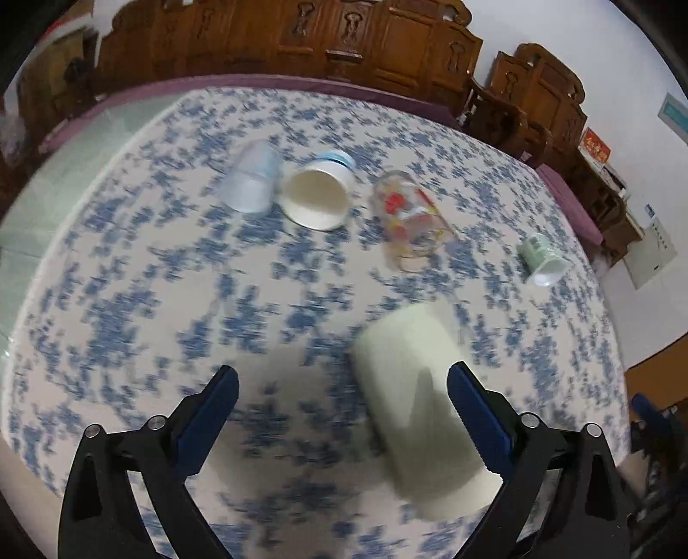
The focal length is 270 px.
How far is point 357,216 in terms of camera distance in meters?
0.295

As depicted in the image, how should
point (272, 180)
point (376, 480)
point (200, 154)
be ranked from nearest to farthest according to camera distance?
point (376, 480), point (272, 180), point (200, 154)

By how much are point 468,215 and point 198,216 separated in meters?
0.358

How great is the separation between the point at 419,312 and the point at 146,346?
0.722ft

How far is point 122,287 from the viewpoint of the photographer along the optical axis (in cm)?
19.2

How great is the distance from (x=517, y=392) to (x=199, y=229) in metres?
0.379

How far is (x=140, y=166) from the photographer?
277mm

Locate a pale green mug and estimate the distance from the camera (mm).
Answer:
(413, 404), 146 mm

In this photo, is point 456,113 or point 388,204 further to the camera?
point 456,113

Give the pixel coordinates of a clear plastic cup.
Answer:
(254, 180)

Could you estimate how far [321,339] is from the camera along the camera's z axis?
21.4 centimetres

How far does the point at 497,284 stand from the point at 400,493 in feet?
0.852

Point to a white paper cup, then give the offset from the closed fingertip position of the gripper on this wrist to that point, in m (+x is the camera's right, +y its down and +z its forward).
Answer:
[318,194], offset (-0.024, -0.130, 0.113)

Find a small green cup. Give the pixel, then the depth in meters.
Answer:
(541, 258), 0.281 meters

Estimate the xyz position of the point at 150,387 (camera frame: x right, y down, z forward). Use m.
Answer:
(-0.154, 0.076, 0.159)

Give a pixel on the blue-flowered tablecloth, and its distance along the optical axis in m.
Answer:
(129, 301), 0.188 m

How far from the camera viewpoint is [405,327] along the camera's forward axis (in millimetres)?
168

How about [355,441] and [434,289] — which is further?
[434,289]

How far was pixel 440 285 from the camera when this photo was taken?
0.269 metres

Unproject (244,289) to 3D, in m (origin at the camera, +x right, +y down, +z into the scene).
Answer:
(-0.088, -0.002, 0.221)

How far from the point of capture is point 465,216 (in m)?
0.346

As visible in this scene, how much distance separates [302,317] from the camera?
0.219m
